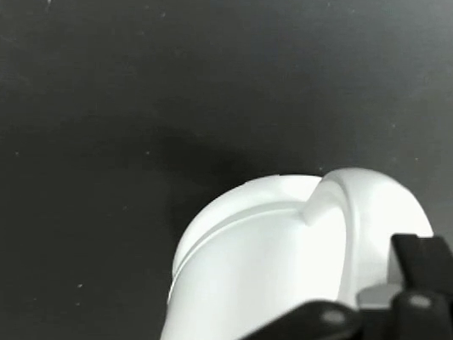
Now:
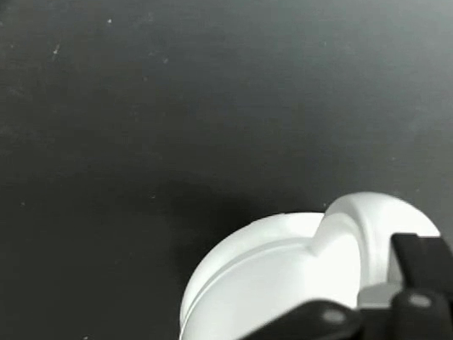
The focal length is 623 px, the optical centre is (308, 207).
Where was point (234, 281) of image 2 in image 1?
[225, 245]
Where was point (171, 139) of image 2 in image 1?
[167, 96]
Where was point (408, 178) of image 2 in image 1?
[407, 146]
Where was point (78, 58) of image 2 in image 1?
[73, 8]
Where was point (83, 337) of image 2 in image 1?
[77, 285]
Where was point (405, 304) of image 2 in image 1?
on the gripper
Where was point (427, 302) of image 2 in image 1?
on the gripper
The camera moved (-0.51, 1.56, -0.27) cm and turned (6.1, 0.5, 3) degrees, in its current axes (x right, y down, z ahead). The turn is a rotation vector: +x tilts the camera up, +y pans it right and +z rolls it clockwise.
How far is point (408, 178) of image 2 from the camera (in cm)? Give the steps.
In image 1: (407, 146)
Lens distortion: small
Corrected for the turn = (407, 146) rotated by (-6.1, -0.5, -3) degrees = (399, 208)
Shift in y = 208 - 178 = 30 px
Pixels from centre = 208 - 207 = 1 px
Depth = (focal length * move down - pixels from centre * move ahead) / shift = (623 * 1.56 - 1 * (-0.27)) / 30 = (971.88 - (-0.27)) / 30 = 972.15 / 30 = 32.4 cm
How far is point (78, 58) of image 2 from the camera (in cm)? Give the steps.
In image 1: (73, 8)
Lens distortion: small
Corrected for the turn = (73, 8) rotated by (-6.1, -0.5, -3) degrees = (65, 91)
Shift in y = 91 - 58 = 33 px
Pixels from centre = 91 - 207 = -116 px
Depth = (focal length * move down - pixels from centre * move ahead) / shift = (623 * 1.56 - (-116) * (-0.27)) / 33 = (971.88 - 31.32) / 33 = 940.56 / 33 = 28.5 cm
